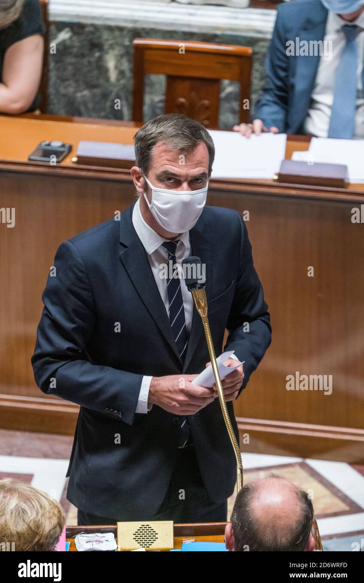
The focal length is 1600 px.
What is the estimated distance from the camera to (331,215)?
7269 mm

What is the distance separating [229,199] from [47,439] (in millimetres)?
1677

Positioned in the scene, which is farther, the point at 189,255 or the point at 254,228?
the point at 254,228

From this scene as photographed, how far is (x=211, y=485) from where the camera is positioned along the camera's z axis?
186 inches

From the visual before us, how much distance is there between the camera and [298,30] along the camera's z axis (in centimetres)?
873

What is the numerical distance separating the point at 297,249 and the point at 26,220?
4.24 feet

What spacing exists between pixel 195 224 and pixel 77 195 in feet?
9.88

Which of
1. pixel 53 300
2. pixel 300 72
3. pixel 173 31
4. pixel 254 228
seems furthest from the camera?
pixel 173 31

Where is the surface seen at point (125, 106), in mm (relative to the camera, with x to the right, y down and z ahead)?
(-413, -1368, 11782)

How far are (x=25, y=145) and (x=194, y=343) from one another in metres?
3.58

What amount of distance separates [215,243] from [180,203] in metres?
0.44

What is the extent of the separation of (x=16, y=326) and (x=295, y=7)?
2.42 m

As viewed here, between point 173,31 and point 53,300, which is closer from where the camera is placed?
point 53,300

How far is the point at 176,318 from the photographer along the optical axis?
4.46 meters

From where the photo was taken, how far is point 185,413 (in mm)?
4207

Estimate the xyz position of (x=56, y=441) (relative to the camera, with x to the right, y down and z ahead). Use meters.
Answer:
(-0.63, 0.76, 8.09)

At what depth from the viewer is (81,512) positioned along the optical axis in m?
4.81

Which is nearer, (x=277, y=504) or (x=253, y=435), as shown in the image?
(x=277, y=504)

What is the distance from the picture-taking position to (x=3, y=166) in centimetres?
742

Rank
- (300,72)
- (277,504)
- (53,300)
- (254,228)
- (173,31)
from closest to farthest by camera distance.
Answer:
(277,504)
(53,300)
(254,228)
(300,72)
(173,31)

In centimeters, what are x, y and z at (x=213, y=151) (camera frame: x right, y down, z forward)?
(8, -37, 425)

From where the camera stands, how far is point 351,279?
7.42 metres

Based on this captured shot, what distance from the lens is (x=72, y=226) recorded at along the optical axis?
24.8 feet
